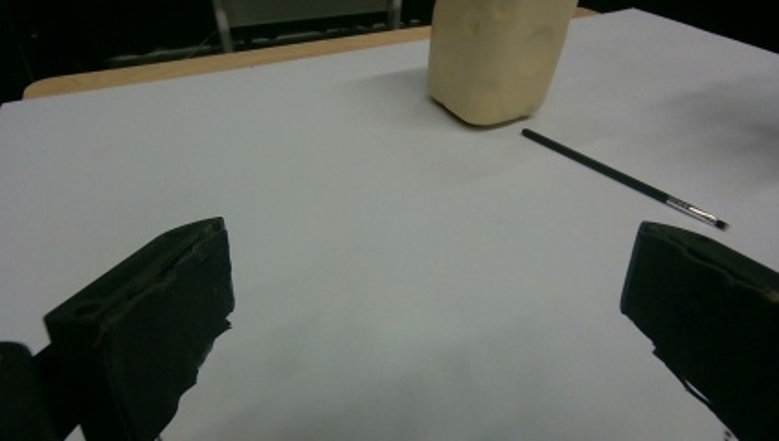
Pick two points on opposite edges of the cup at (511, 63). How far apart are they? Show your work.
Actual span ≈ 10.0 cm
Endpoints: (429, 63), (557, 63)
Span in the image = 557 - 429 = 128 px
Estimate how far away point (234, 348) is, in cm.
17.6
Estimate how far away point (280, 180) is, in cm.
26.4
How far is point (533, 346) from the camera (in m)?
0.185
